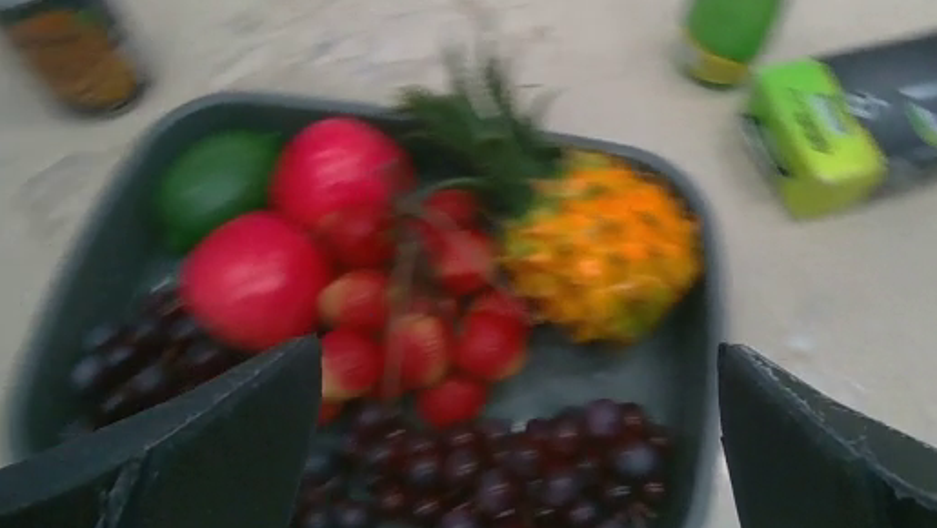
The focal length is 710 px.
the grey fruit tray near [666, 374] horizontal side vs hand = right
